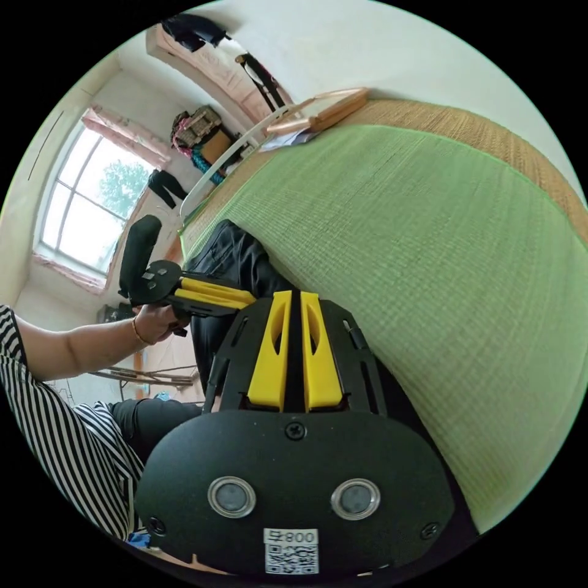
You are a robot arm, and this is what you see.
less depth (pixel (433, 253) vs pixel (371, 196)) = pixel (433, 253)
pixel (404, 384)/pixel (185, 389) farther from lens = pixel (185, 389)
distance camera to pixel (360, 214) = 33.5 cm
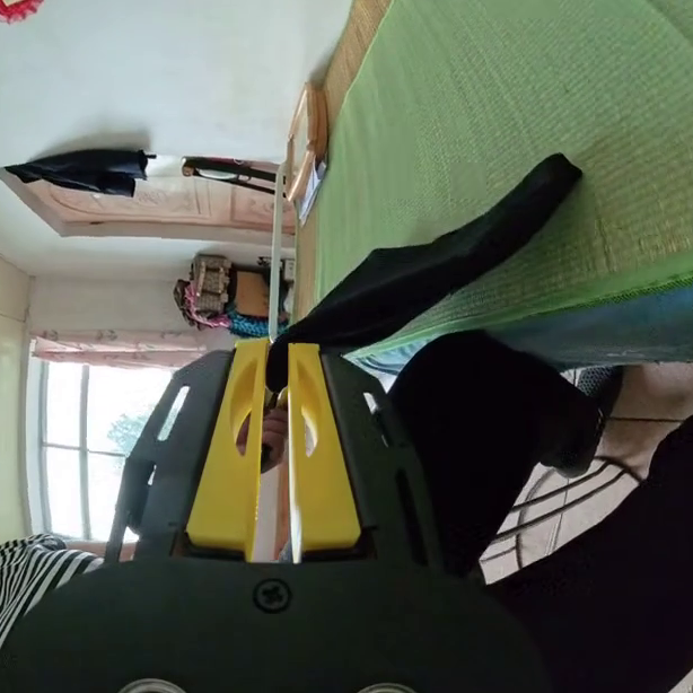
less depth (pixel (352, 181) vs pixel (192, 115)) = pixel (352, 181)
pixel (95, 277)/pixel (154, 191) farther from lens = pixel (95, 277)
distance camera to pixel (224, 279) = 329.1 cm
